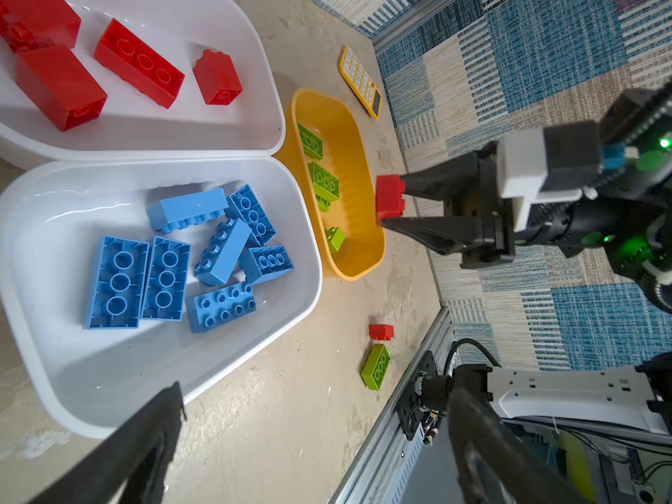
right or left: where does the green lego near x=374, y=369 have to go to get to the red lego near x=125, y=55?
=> Left.
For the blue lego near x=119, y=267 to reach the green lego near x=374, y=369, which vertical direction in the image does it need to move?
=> Down.
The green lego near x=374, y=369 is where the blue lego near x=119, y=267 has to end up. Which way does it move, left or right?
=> Right.
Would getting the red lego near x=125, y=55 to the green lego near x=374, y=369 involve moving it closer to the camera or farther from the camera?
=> Farther.
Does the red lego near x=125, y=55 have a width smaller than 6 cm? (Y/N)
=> Y.
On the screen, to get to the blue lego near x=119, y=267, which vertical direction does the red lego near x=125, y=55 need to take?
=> Down.
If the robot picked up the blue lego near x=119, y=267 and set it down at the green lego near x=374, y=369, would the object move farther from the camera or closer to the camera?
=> Farther.
